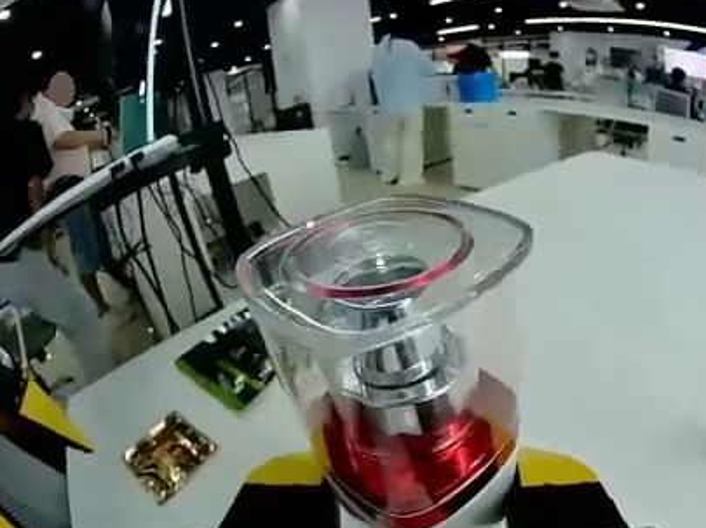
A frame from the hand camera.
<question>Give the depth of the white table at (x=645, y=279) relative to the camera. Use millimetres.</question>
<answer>278 millimeters</answer>
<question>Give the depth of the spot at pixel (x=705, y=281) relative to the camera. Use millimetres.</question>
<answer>248 millimeters</answer>
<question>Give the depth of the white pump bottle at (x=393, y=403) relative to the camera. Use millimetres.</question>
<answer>64 millimeters</answer>
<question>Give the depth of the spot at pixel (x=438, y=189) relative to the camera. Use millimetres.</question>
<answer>3008 millimeters</answer>
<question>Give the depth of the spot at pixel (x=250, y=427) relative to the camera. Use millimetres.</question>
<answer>230 millimeters</answer>
